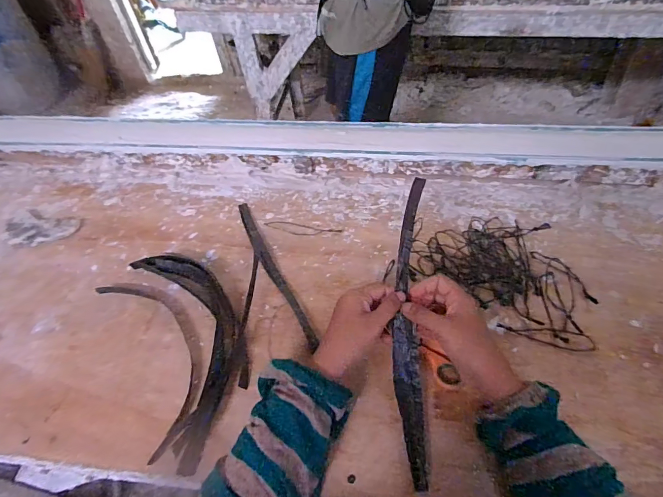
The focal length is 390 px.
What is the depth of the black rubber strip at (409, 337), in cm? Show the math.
Opposite edges: (412, 181), (416, 491)
Real size ~ 33.9 cm
Size in the image = sqrt((416 - 412)**2 + (491 - 181)**2) = 310 px
Depth = focal length * real size / size in the image = 390 * 33.9 / 310 = 42.6 cm
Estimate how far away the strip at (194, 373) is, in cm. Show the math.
Opposite edges: (104, 285), (157, 460)
Real size ~ 22.9 cm
Size in the image = sqrt((157 - 104)**2 + (460 - 285)**2) = 183 px
Depth = focal length * real size / size in the image = 390 * 22.9 / 183 = 48.8 cm
